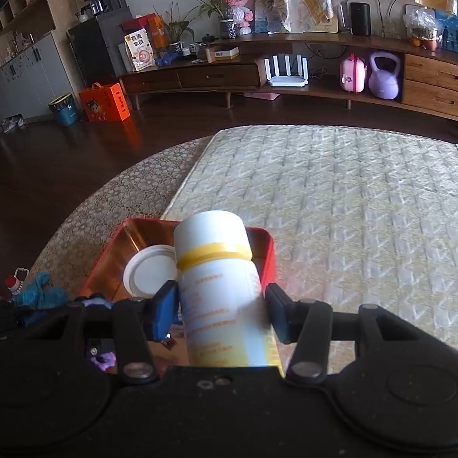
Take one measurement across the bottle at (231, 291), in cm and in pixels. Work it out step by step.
Real span ~ 3.7 cm
Endpoints: (180, 301), (260, 287)
Span in the image = sqrt((260 - 180)**2 + (301 - 287)**2) = 81 px
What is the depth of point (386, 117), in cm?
138.7
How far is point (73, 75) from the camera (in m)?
2.21
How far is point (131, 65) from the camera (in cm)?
187.2
